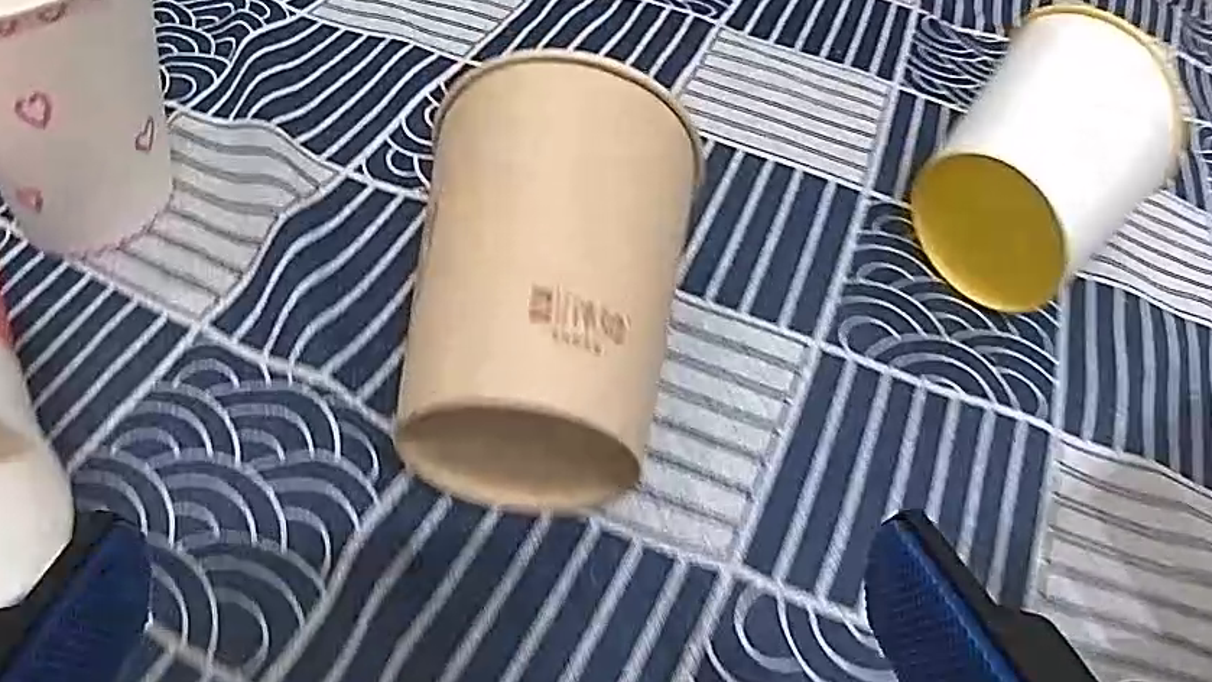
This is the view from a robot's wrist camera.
Suppose the yellow-lined cup located at <1079, 127> is centered in the frame; which way should the camera turn to center the tan cup located at <565, 161> instead, right or left?
=> left
If the heart-print cup located at <28, 10> is handed over to where the tan cup located at <565, 161> sits, which way does it travel in the image, right or left?
=> right
Copying the photo's arrangement of the yellow-lined cup located at <1079, 127> and the heart-print cup located at <28, 10> onto a shelf, which side would the yellow-lined cup located at <1079, 127> occupy, right or left?
=> right
